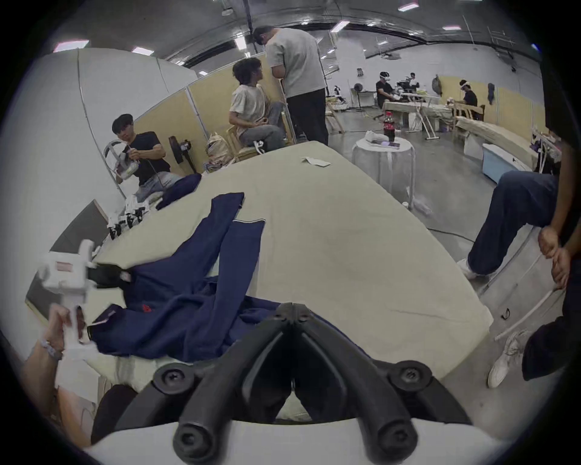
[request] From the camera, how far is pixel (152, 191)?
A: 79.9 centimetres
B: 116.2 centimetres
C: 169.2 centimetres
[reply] B
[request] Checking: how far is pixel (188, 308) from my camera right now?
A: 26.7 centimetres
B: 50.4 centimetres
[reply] A
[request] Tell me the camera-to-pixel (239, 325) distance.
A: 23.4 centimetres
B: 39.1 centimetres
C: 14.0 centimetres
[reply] A
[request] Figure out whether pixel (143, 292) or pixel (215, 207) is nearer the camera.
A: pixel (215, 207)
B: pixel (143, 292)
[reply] B
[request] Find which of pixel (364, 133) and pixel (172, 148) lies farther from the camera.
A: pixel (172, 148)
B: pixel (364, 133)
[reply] B
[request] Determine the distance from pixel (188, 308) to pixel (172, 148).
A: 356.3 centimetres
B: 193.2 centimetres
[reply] B
